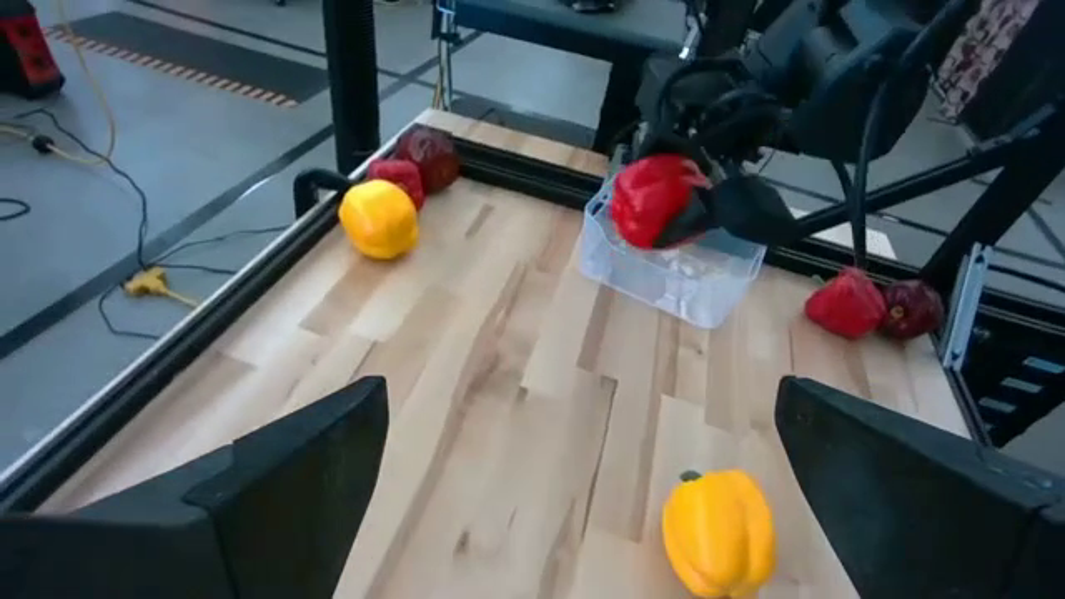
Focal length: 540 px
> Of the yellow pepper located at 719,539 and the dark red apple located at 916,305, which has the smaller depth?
the yellow pepper
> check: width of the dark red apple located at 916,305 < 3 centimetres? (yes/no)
no
